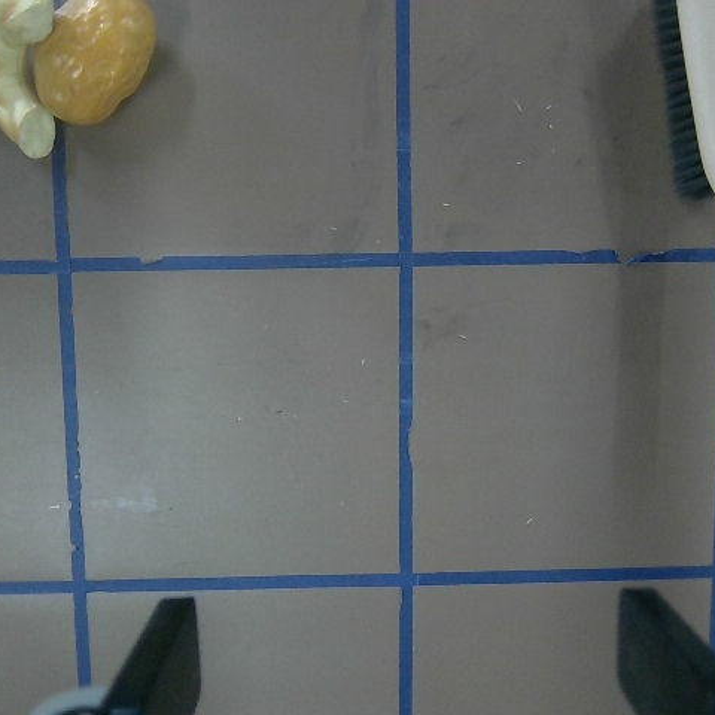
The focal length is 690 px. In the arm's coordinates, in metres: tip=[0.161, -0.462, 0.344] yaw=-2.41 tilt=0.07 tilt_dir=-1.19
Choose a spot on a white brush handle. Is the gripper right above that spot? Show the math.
White brush handle: at (711, 23)
Spot straight below the gripper: (360, 423)
Offset right in the image: about 0.221 m
Offset up in the image: about 0.256 m
Image right, in the arm's axes = (cos(yaw), sin(yaw)) = (cos(-2.41), sin(-2.41)) = (-0.744, -0.668)
Image up, in the arm's axes = (-sin(yaw), cos(yaw)) = (0.668, -0.744)
Move = offset right * image right + offset up * image up = 0.221 * (-0.744, -0.668) + 0.256 * (0.668, -0.744) = (0.007, -0.338) m
New position = tip + move = (0.161, -0.462) + (0.007, -0.338) = (0.168, -0.800) m
Length of the move = sqrt(0.007^2 + (-0.338)^2) = 0.338 m
Lined up (within 0.02 m)? 0.338 >= 0.02, so no
